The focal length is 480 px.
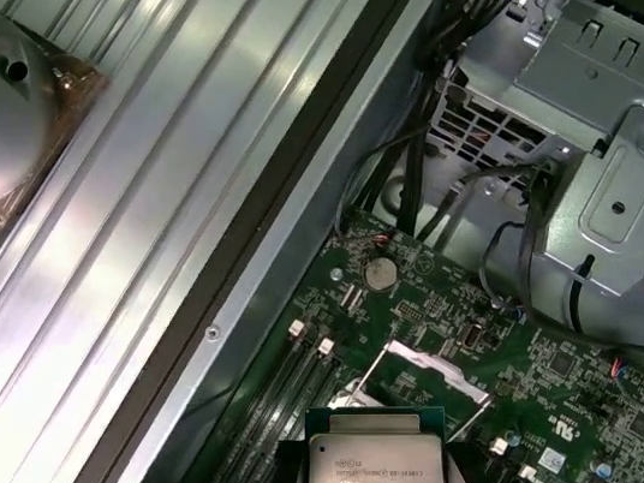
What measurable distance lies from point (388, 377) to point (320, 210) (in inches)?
4.48

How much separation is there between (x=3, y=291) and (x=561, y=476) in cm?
39.2

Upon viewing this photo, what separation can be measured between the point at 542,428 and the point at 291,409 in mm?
152

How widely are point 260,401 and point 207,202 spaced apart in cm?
14.3

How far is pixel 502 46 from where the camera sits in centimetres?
22.7

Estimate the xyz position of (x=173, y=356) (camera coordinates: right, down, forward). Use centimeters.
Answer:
(-4.7, 3.6, 15.1)

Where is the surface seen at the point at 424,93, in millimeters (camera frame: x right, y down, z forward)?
(62, -89, 287)

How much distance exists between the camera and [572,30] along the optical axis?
0.729 feet

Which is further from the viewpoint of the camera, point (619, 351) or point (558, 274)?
point (558, 274)

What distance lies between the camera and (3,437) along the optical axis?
0.333 metres

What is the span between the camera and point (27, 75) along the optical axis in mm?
324

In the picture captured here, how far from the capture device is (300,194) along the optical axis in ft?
0.510

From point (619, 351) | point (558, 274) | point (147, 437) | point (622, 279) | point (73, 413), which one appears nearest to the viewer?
point (147, 437)

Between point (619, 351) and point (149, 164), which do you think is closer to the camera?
point (619, 351)

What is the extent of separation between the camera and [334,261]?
301mm

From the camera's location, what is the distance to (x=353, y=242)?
30.0 centimetres

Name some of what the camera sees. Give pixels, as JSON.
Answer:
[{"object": "cpu cover", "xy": [436, 363]}]

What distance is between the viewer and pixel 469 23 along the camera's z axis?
0.218 meters
